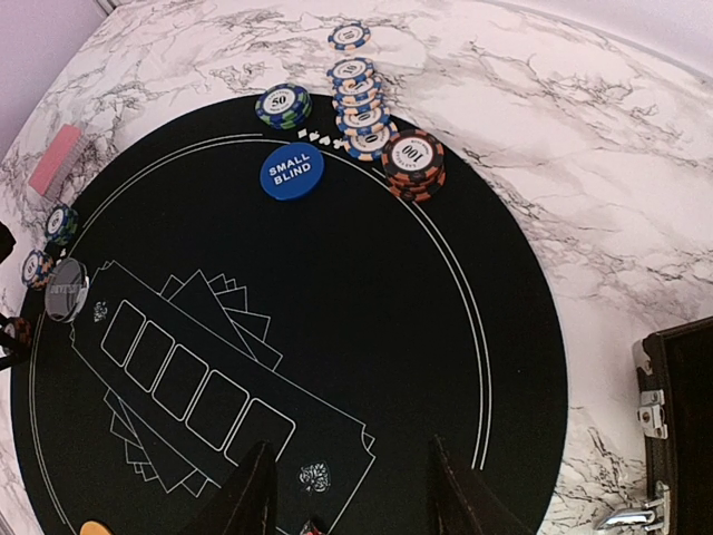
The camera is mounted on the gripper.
<question>If the picture were rotated 90 degrees to the left, would the marble seen at x=587, y=130 sit below or above the blue disc seen at x=291, y=173?</question>
<answer>Above.</answer>
<question>Is the pixel column number of the marble seen at x=587, y=130 higher than that of the image's centre column?</question>
<answer>Yes.</answer>
